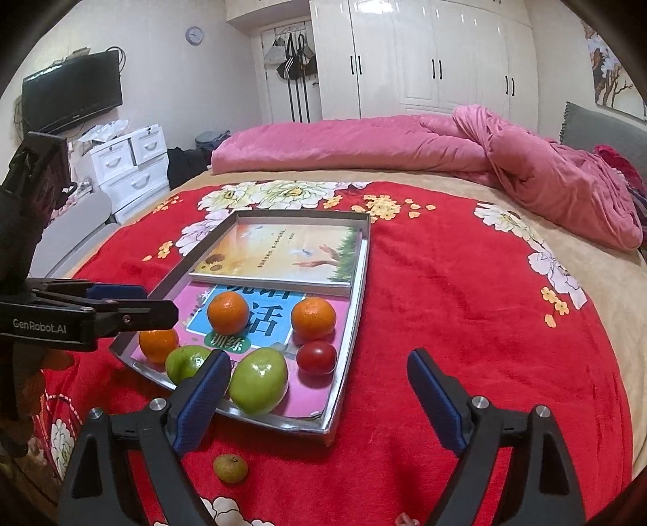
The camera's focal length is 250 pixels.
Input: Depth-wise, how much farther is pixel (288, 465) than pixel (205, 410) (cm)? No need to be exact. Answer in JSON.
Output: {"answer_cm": 6}
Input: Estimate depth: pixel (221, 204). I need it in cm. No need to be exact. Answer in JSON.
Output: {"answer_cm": 47}
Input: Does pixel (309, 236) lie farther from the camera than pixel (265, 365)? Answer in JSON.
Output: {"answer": true}
